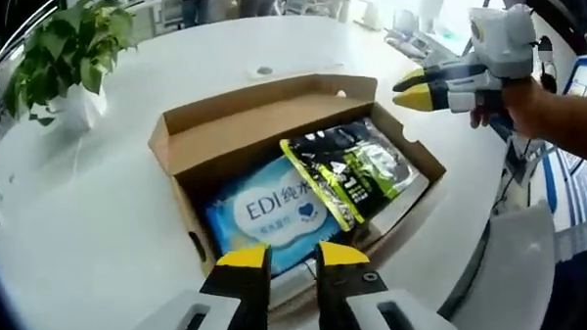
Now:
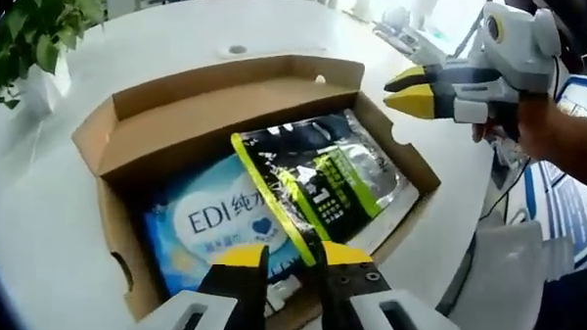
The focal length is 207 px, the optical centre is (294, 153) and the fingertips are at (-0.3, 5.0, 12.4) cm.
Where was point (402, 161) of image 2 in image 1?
[413, 155]
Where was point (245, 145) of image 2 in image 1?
[290, 148]
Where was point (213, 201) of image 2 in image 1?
[266, 193]
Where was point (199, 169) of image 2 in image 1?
[253, 169]
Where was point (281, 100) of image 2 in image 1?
[313, 113]
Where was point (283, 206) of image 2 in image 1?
[324, 191]
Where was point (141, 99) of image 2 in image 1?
[191, 116]
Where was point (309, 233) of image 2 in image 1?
[344, 210]
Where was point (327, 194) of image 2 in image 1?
[354, 181]
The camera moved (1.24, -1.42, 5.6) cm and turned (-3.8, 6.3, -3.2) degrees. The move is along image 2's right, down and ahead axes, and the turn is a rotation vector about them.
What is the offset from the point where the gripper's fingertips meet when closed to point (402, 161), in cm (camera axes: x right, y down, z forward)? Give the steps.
Match in image 1: (413, 155)
Lens distortion: too large to triangulate
Depth ~ 21.8 cm
Right of the camera ~ 12.6 cm
Down from the camera ~ 0.9 cm
Offset = (right, down, depth) - fingertips = (12.6, 0.9, 21.8) - (-0.3, 5.0, 12.4) = (12.9, -4.1, 9.4) cm
Between the fingers? no
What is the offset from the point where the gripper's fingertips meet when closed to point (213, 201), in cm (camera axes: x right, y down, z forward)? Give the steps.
Match in image 1: (266, 193)
Lens distortion: too large to triangulate
Depth ~ 16.2 cm
Right of the camera ~ -6.8 cm
Down from the camera ~ 4.1 cm
Offset = (right, down, depth) - fingertips = (-6.8, 4.1, 16.2) - (-0.3, 5.0, 12.4) = (-6.5, -0.9, 3.8) cm
Between the fingers? no
